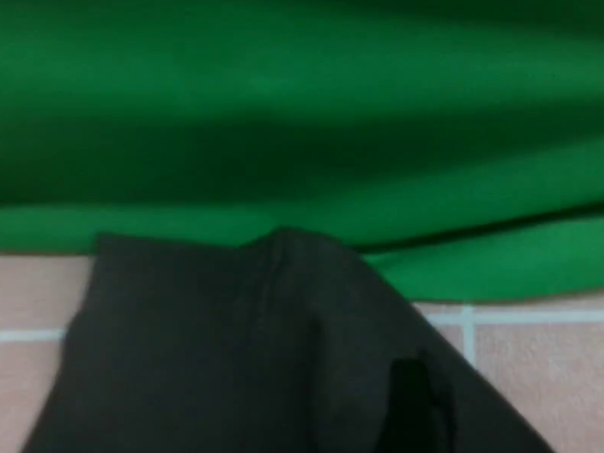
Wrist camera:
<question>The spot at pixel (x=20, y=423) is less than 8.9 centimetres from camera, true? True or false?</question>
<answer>False.</answer>
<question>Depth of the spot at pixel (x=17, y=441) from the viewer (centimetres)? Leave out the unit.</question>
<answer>18.3</answer>
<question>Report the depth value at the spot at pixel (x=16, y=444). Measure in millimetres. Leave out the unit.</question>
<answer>183</answer>
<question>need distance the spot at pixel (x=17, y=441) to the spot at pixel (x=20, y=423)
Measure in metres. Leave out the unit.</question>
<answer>0.004</answer>
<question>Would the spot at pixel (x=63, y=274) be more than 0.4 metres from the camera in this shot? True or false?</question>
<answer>False.</answer>
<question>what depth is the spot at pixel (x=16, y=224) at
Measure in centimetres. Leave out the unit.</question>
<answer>20.7</answer>
